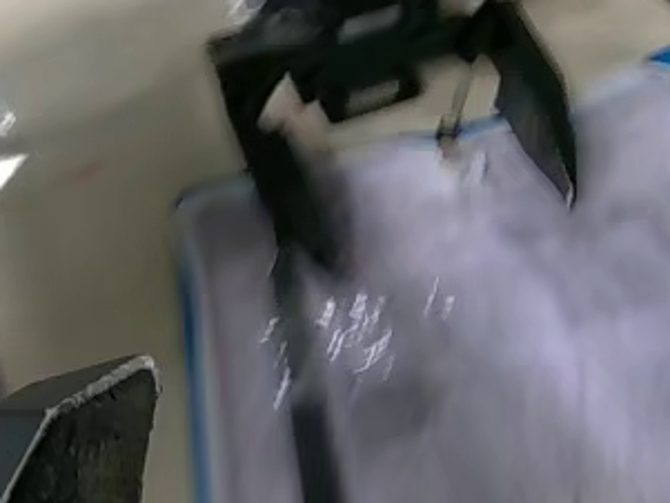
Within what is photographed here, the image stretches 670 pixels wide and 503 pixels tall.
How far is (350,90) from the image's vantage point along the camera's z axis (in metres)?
0.30

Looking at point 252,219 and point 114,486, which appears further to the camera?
point 252,219

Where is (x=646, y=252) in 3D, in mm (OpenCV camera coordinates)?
(87, 0, 242)

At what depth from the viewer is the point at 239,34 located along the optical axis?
0.931ft

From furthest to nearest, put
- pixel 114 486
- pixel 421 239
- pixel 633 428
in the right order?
pixel 421 239 → pixel 633 428 → pixel 114 486

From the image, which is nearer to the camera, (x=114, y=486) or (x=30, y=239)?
(x=114, y=486)

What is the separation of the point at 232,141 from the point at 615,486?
161mm

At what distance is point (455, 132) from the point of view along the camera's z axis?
295 mm

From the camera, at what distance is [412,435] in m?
0.22

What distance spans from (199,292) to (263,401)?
0.156 ft

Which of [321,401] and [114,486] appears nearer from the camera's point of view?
[114,486]

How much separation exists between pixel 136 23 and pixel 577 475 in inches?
10.98

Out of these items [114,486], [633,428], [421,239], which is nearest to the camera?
[114,486]

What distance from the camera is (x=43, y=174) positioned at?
12.81 inches

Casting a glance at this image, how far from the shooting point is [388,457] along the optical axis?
213 mm

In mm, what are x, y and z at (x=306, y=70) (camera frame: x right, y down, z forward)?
(-9, -58, 286)

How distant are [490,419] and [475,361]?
18 millimetres

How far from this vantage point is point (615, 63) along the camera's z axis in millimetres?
309

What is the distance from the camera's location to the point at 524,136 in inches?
11.02

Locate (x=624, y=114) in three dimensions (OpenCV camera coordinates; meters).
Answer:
(0.093, -0.044, 0.281)

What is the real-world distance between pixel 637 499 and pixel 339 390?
8.0cm

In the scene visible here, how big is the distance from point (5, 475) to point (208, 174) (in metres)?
0.25

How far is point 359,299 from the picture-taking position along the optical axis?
250mm
